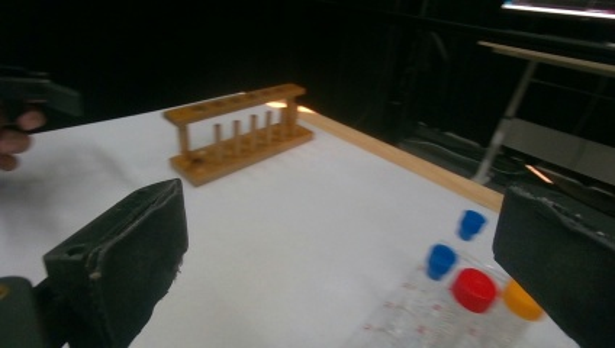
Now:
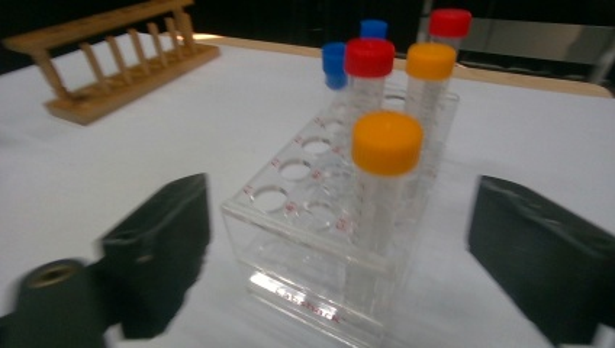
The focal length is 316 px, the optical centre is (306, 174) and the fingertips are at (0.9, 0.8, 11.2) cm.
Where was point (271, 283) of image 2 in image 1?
out of view
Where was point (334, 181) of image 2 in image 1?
out of view
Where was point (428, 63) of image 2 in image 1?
[525, 306]
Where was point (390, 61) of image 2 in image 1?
[491, 300]
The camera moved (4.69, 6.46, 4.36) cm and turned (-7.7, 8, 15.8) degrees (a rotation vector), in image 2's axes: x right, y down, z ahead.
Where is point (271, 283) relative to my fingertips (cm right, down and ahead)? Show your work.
In image 1: out of view, so can't triangulate
Depth ≈ 16.7 cm
Right of the camera = (x - centre x) * depth / focal length = (271 - 306) * 16.7 / 316 = -1.8 cm
Down from the camera = (y - centre y) * depth / focal length = (283 - 174) * 16.7 / 316 = 5.8 cm
Offset = (right, down, depth) - fingertips = (-1.8, 5.8, 16.7) - (0.9, 0.8, 11.2) = (-2.7, 5.0, 5.5) cm
Is that point where the fingertips would close? no
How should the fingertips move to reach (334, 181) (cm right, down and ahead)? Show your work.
In image 1: out of view, so can't triangulate
Depth ≈ 15.7 cm
Right of the camera = (x - centre x) * depth / focal length = (334 - 306) * 15.7 / 316 = 1.4 cm
Down from the camera = (y - centre y) * depth / focal length = (181 - 174) * 15.7 / 316 = 0.3 cm
Offset = (right, down, depth) - fingertips = (1.4, 0.3, 15.7) - (0.9, 0.8, 11.2) = (0.5, -0.5, 4.5) cm
Is that point where the fingertips would close? no
